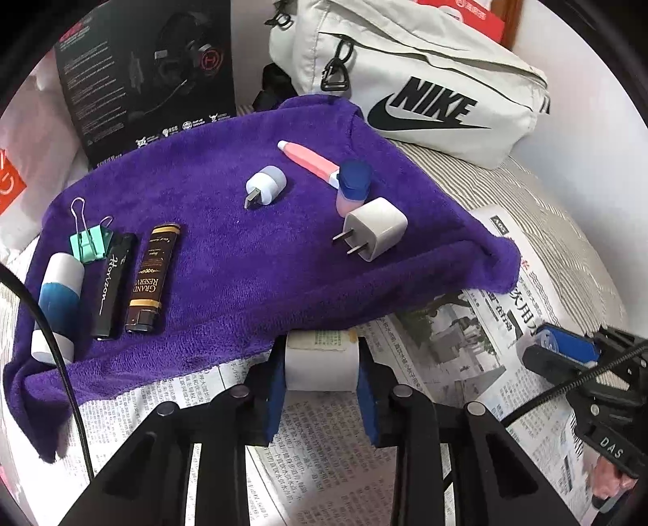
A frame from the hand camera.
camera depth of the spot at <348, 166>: 0.151 meters
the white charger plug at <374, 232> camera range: 0.133 meters
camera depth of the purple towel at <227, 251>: 0.150 meters
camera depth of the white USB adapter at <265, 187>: 0.158 meters
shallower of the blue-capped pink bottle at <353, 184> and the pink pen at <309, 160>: the blue-capped pink bottle
